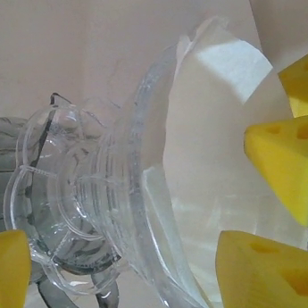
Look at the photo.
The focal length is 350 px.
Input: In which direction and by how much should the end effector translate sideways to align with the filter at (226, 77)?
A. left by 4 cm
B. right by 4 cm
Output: B
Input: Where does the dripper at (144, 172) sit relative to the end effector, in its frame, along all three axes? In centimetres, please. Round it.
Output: Right by 1 cm, up by 2 cm, forward by 1 cm.
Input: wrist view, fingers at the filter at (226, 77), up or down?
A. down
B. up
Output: B
